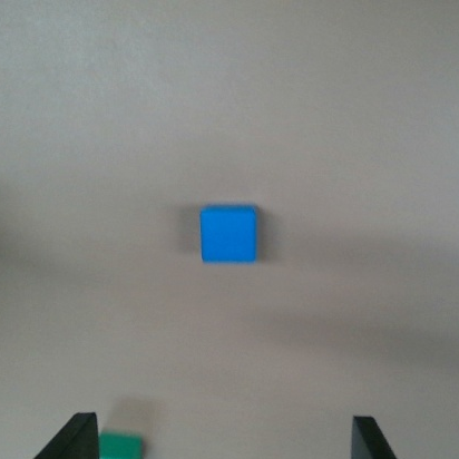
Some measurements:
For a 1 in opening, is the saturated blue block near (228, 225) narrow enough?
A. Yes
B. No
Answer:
B
